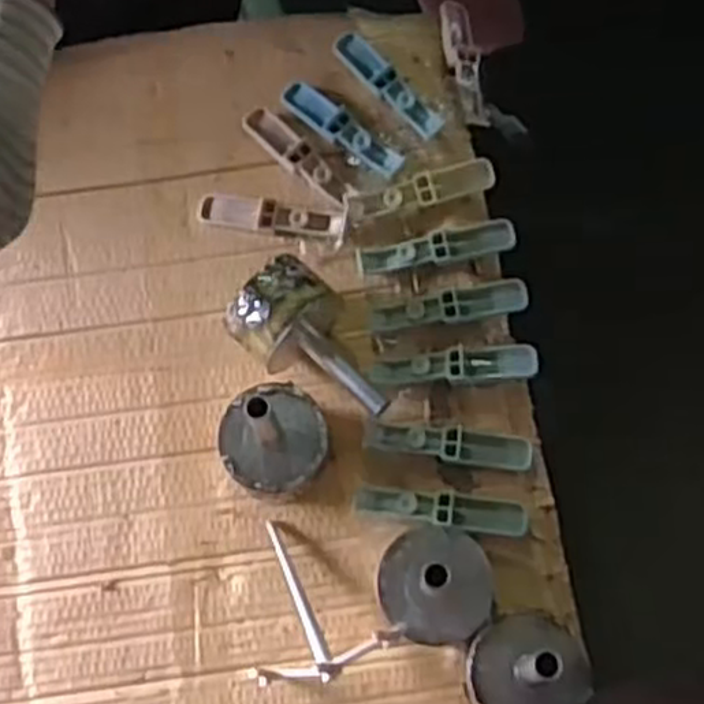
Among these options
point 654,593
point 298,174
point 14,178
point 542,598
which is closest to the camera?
point 14,178

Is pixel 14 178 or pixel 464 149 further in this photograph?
pixel 464 149

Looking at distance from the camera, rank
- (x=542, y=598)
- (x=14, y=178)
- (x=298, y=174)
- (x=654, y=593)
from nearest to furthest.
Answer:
(x=14, y=178) < (x=542, y=598) < (x=298, y=174) < (x=654, y=593)

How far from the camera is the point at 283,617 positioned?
56.5 cm

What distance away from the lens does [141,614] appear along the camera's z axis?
1.857 ft

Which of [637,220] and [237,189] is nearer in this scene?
[237,189]

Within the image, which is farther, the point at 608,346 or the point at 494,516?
the point at 608,346

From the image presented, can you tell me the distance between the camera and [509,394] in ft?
1.974

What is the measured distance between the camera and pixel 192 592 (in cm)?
56.9

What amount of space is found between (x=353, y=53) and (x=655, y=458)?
2.111 ft

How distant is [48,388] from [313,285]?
0.186 m

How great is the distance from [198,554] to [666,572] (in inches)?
25.05

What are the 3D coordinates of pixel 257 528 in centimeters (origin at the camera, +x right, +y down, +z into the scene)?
(-5.6, 10.5, 58.1)

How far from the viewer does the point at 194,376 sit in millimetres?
612

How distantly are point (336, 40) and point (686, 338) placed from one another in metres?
0.607

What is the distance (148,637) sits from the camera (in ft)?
1.843

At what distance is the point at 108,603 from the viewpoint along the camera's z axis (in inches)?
22.34

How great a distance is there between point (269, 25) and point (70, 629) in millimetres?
428

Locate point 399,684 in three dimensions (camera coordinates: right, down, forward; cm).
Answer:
(2.7, 18.8, 55.4)

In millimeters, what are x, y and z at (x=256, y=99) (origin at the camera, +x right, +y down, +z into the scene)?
(-67, -177, 665)

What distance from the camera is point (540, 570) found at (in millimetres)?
574

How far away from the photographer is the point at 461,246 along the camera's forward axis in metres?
0.631

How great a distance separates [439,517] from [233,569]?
0.411 feet
